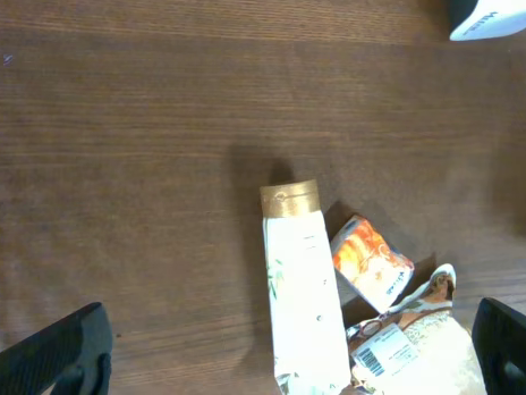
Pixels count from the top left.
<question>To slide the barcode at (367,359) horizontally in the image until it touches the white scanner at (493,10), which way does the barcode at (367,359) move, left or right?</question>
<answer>right</answer>
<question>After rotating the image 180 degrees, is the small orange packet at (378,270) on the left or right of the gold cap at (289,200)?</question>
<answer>left</answer>
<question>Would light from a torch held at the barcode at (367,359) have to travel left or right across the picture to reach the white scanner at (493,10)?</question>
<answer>right</answer>
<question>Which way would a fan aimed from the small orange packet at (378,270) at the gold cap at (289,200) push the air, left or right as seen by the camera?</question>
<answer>left</answer>
